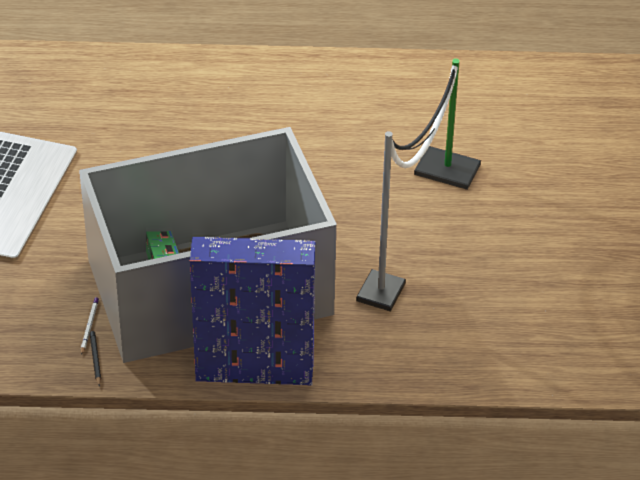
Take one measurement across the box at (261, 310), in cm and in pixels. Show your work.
Physical size ≈ 19.8 cm
Opposite edges: (192, 310), (313, 311)
Size in the image = √((313 - 192)² + (311 - 310)²) = 121 px
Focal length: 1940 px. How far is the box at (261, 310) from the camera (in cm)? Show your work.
Distance from the camera = focal length × physical size / size in the image = 1940 × 19.8 / 121 = 317.5 cm
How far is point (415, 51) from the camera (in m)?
3.93
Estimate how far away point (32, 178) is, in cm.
363.0
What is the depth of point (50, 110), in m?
3.79
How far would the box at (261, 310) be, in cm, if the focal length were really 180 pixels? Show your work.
Distance from the camera = focal length × physical size / size in the image = 180 × 19.8 / 121 = 29.5 cm
